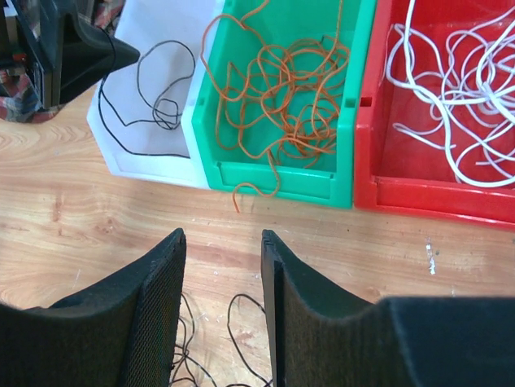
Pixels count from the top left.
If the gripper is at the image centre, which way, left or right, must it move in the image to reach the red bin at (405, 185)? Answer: Right
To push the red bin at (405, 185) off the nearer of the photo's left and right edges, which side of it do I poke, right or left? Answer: Left
